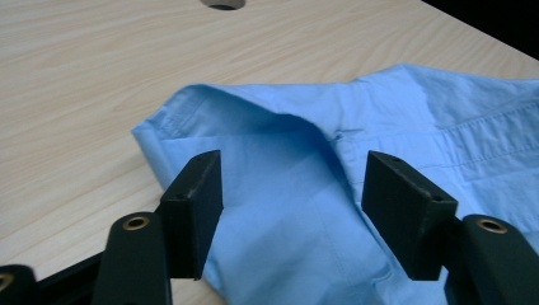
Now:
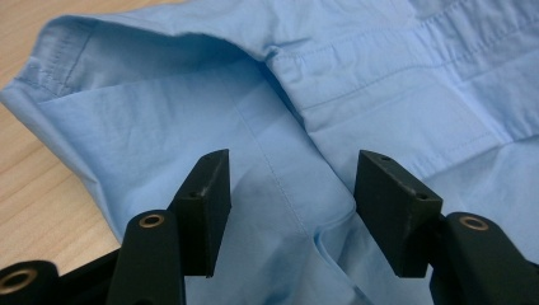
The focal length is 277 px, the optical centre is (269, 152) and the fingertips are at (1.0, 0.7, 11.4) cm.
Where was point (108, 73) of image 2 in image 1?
[210, 126]
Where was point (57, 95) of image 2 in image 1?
[170, 137]
